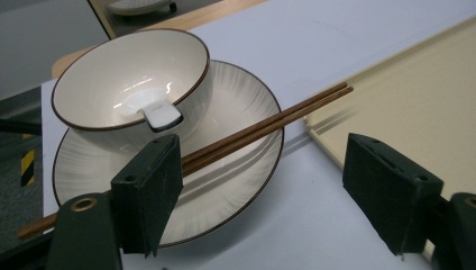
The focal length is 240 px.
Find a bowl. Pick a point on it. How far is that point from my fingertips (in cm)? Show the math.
Where the fingertips would meet: pixel (258, 151), depth ≈ 11.4 cm
Bowl: pixel (144, 70), depth ≈ 22.1 cm
Forward = object depth - fingertip depth = 22.1 - 11.4 = 10.7 cm
Right of the fingertips ≈ -9.5 cm
Down from the fingertips ≈ -6.6 cm
Straight-line distance = √(forward² + right² + down²) = √(10.7² + (-9.5)² + (-6.6)²) = 15.8 cm
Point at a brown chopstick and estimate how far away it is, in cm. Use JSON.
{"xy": [203, 156], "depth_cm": 16.7}
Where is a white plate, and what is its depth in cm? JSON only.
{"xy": [222, 188], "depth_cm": 18.6}
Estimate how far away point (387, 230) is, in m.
0.075
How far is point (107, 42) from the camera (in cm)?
20.7
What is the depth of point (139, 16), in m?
1.647
